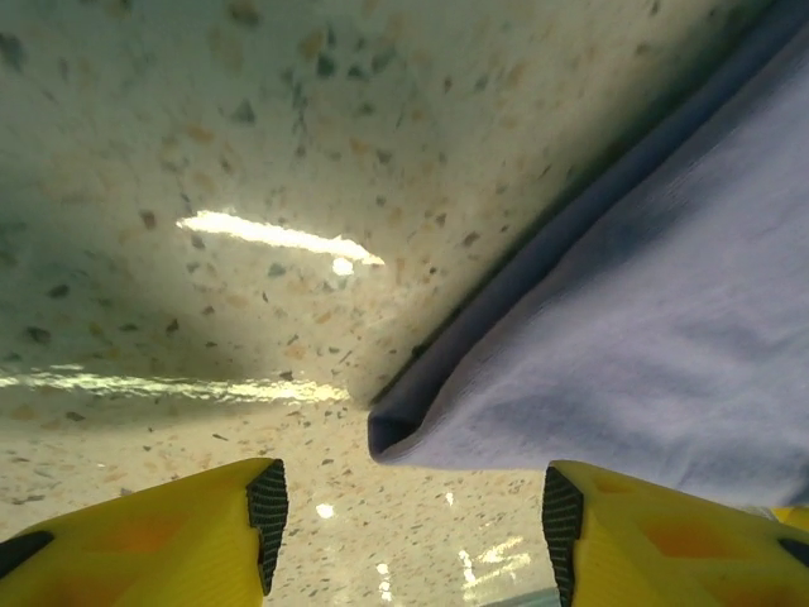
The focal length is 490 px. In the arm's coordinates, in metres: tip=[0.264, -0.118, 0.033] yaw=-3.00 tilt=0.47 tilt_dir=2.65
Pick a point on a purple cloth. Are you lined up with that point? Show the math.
Purple cloth: at (650, 361)
Where the gripper would land: (392, 439)
Offset right in the image ≈ 0.073 m
Offset up in the image ≈ -0.010 m, after correcting for the viewing angle (in raw pixels, the point is above the landing spot)
Image right, in the arm's axes = (cos(yaw), sin(yaw)) = (cos(-3.00), sin(-3.00)) = (-0.990, -0.141)
Image up, in the arm's axes = (-sin(yaw), cos(yaw)) = (0.141, -0.990)
Move = offset right × image right + offset up × image up = 0.073 × (-0.990, -0.141) + (-0.010) × (0.141, -0.990) = (-0.074, 0.000) m
New position = tip + move = (0.264, -0.118) + (-0.074, 0.000) = (0.190, -0.118) m
Distance to move = √((-0.074)² + 0.000²) = 0.074 m
Lined up (within 0.02 m)? 0.074 ≥ 0.02, so no
